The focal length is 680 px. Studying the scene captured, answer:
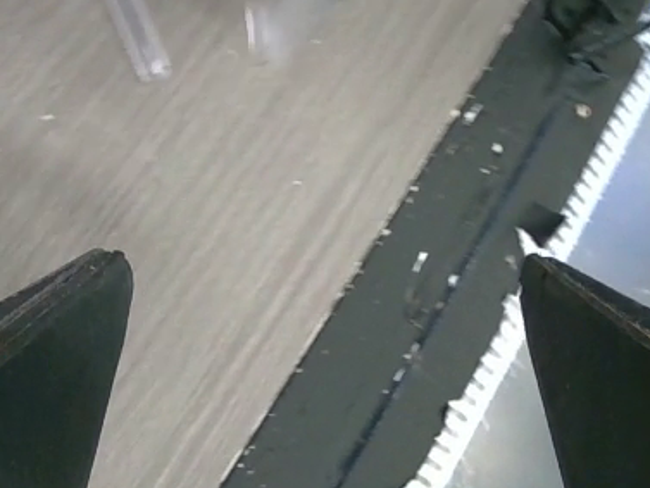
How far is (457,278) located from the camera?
1.343ft

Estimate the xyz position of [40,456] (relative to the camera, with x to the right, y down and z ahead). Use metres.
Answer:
(-0.043, 0.032, 0.107)

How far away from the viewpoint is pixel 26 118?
0.29 meters

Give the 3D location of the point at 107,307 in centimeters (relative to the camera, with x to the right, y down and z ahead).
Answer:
(-4.3, 1.2, 13.6)

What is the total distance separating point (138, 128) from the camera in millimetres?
315

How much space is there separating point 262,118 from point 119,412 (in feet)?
0.52

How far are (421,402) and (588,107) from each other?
0.22 meters

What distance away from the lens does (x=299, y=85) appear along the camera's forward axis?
350mm

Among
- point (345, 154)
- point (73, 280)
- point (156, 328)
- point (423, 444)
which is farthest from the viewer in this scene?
point (423, 444)

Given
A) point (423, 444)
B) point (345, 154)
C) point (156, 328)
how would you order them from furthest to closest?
point (423, 444) → point (345, 154) → point (156, 328)

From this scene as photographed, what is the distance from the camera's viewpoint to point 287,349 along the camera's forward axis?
1.187 feet

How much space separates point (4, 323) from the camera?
10.1 centimetres

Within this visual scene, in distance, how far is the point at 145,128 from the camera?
0.32 m

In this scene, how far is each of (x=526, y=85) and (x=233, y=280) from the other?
22.5 cm

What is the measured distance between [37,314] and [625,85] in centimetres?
45.7

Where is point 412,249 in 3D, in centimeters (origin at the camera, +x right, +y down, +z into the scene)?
(5.1, 0.2, 39.3)

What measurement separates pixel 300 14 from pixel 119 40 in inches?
3.74

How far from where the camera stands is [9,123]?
290 mm

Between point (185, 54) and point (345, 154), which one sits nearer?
point (185, 54)

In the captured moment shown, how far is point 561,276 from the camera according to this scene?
0.13 metres

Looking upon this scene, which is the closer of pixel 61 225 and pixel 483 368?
pixel 61 225

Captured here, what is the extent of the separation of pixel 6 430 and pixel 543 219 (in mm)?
388
